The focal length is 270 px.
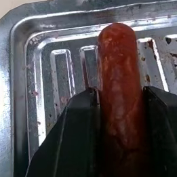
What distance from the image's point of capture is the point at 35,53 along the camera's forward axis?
0.116 metres

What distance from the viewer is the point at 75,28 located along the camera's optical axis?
0.121 metres

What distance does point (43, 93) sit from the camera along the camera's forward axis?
10.8cm

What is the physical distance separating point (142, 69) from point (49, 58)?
1.59 inches

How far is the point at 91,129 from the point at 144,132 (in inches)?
0.83

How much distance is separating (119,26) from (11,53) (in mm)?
45

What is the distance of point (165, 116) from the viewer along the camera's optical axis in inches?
2.81

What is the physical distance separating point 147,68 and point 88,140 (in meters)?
0.061

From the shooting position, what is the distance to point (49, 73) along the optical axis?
113 millimetres

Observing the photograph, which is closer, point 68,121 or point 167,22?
point 68,121

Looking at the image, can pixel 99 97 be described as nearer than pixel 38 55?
Yes

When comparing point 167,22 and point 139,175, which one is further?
point 167,22

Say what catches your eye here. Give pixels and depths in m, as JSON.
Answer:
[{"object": "small reddish-brown sausage", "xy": [120, 82], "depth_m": 0.088}]

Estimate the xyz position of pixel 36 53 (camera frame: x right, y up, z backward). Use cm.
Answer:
(-2.2, 1.5, -11.6)

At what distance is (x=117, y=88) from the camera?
8.7 cm

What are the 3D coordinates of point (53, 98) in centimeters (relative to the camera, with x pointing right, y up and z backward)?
(-1.4, -0.4, -10.7)

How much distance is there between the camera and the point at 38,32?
0.120 meters

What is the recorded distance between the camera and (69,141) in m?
0.066
